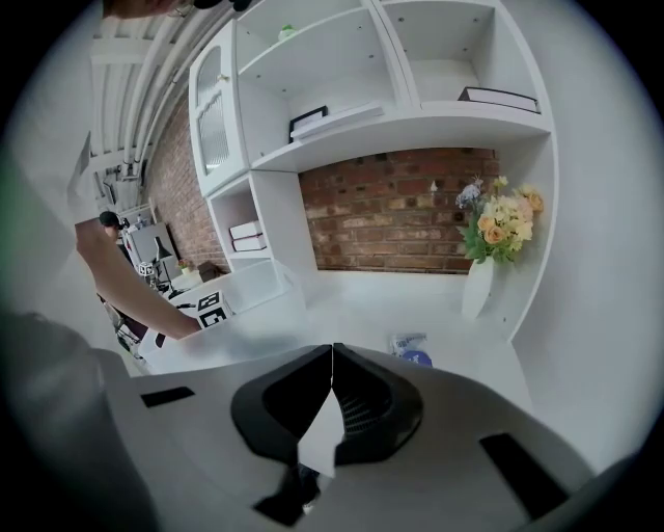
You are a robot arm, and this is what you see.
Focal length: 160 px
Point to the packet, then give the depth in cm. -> (x=413, y=350), 32.2cm
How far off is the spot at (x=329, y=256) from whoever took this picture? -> 75.2cm
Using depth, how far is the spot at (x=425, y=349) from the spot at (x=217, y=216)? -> 79.8cm
